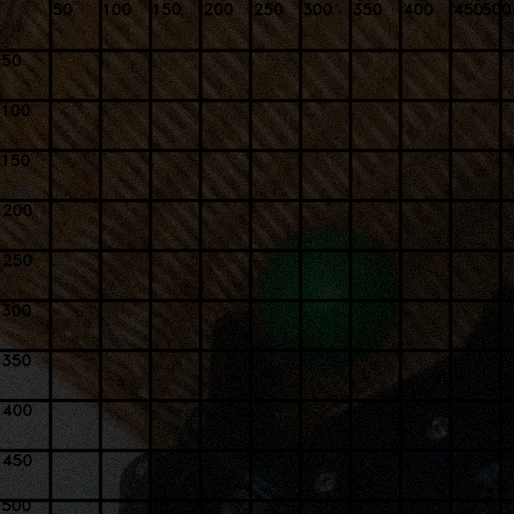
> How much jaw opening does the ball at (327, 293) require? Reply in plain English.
About 1.7 in across.
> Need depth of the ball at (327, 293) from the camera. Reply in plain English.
It's roughly 10.7 in from the lens.
